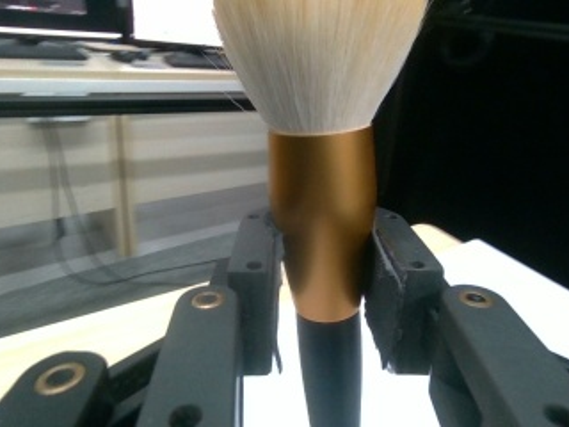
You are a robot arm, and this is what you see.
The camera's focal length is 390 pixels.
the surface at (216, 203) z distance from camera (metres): 1.9
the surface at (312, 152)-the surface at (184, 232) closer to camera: surface at (312, 152)
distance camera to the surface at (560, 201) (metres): 1.1
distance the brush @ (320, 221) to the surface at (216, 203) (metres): 1.9
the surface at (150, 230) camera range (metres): 1.8
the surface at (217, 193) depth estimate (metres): 1.8
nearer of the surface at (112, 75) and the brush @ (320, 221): brush @ (320, 221)
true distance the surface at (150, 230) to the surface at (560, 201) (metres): 1.6
